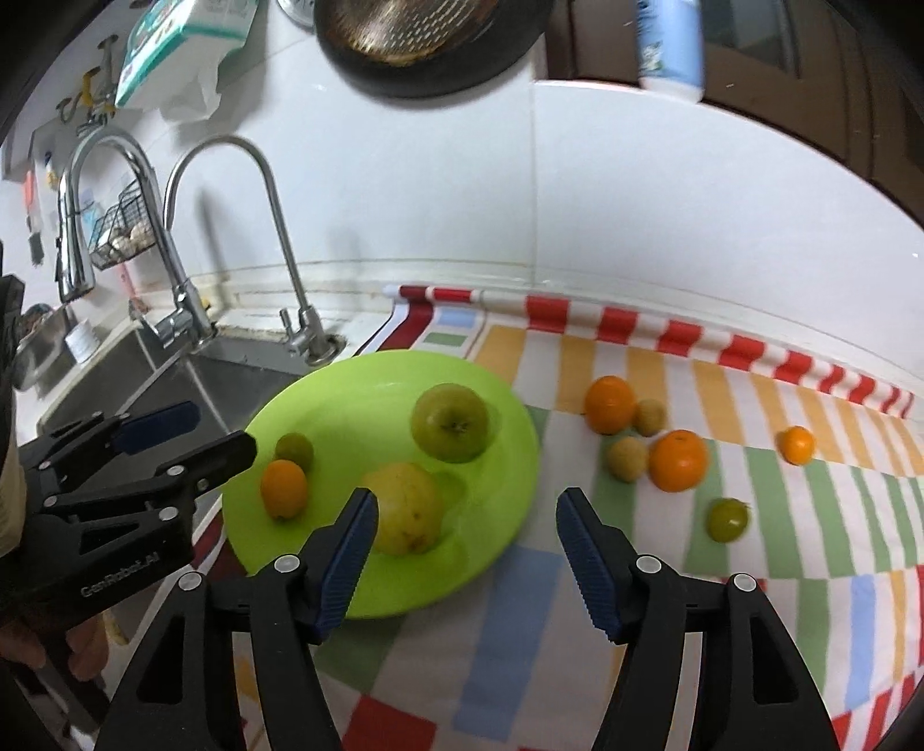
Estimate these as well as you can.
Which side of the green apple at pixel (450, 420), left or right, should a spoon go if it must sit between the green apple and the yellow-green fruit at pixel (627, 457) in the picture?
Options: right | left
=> right
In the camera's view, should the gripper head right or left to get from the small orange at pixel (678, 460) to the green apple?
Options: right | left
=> left
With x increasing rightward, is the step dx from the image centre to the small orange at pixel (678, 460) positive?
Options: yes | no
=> yes
